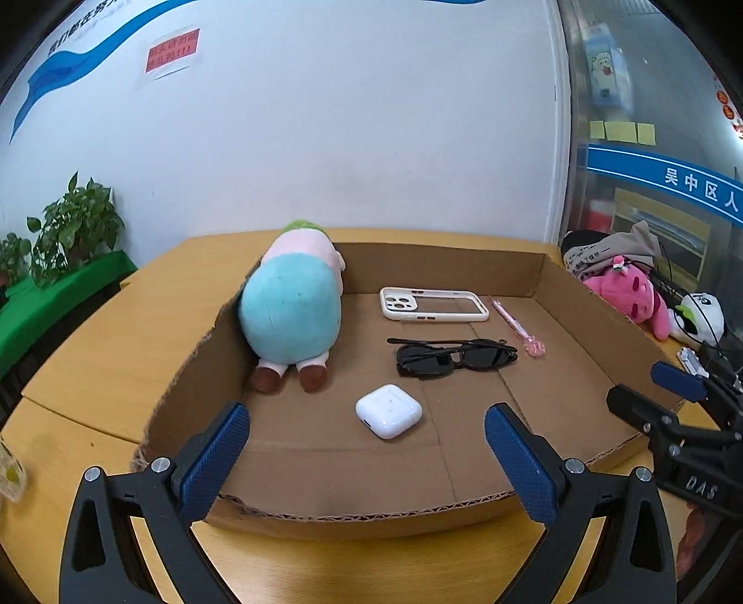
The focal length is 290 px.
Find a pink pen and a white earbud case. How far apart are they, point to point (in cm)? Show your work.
Pink pen: pixel (515, 328), depth ≈ 34.0 cm
White earbud case: pixel (388, 411), depth ≈ 20.3 cm
Offset across the image ≈ 18.8 cm
Depth offset = 34.0 - 20.3 = 13.7 cm
Total distance = sqrt(offset across the image^2 + depth offset^2) = sqrt(18.8^2 + 13.7^2) = 23.3 cm
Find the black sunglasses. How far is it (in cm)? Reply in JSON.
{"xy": [488, 356], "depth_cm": 29.0}
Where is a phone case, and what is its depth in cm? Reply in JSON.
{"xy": [434, 304], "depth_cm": 39.7}
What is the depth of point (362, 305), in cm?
39.0
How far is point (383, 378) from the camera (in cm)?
26.9
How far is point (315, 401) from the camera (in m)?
0.238
